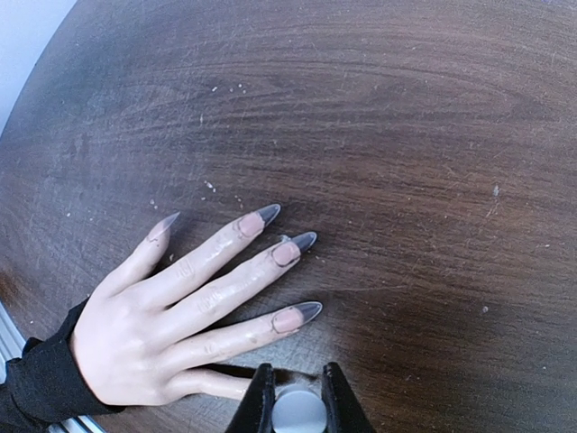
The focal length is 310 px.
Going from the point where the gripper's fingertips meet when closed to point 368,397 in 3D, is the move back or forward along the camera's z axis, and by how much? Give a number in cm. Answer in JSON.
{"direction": "forward", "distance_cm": 2.8}

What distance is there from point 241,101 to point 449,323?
0.175m

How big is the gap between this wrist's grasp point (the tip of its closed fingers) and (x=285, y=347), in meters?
0.049

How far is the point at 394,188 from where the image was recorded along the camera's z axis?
141mm

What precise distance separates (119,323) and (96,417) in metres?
0.124

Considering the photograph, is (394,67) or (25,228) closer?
(394,67)

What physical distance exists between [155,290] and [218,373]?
0.173 feet

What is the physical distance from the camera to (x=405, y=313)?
0.125 metres

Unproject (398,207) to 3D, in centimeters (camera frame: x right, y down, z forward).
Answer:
(5.0, -0.3, 13.9)

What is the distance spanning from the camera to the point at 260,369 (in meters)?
0.083

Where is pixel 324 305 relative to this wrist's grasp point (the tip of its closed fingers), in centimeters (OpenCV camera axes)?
(1.3, -1.2, 4.7)

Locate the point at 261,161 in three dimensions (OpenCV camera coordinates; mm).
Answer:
(-18, -30, 172)

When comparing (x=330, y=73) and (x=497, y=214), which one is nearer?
(x=497, y=214)

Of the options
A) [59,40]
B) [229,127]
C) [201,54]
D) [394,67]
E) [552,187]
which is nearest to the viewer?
[552,187]

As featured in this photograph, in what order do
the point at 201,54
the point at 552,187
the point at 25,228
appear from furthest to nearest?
the point at 25,228 → the point at 201,54 → the point at 552,187

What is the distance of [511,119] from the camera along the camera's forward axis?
127 mm

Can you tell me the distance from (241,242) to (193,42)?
0.198 meters

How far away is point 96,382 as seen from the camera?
139mm

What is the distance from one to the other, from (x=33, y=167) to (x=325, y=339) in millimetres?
415

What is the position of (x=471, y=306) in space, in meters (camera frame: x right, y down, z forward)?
(0.079, 0.040, 0.115)

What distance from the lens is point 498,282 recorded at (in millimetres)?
113

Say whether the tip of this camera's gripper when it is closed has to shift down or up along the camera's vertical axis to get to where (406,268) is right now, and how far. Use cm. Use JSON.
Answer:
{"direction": "up", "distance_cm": 3.0}

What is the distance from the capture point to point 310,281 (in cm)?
14.5

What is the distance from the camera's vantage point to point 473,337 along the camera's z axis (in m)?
0.111

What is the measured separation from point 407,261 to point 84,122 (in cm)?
33.2

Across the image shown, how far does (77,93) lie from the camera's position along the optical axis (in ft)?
0.987

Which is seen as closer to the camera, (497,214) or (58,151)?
(497,214)
